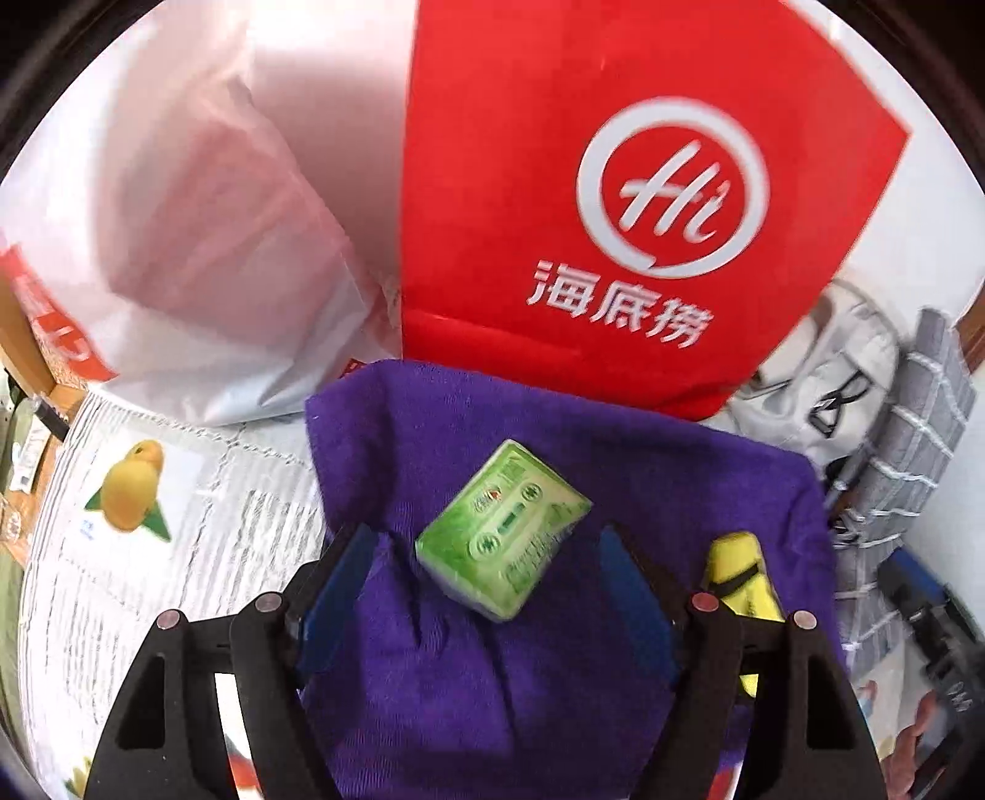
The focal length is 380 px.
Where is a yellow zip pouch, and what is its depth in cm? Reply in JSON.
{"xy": [742, 573], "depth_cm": 17.0}
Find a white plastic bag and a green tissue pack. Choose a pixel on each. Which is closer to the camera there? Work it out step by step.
White plastic bag: at (216, 247), depth ≈ 10.4 cm
Green tissue pack: at (502, 536), depth ≈ 15.9 cm
Comparison: 10.4 < 15.9
Closer to the camera: white plastic bag
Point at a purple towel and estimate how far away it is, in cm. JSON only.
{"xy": [554, 677], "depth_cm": 15.5}
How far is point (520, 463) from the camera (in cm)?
18.2
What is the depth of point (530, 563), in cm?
15.7
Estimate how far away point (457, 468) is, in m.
0.20
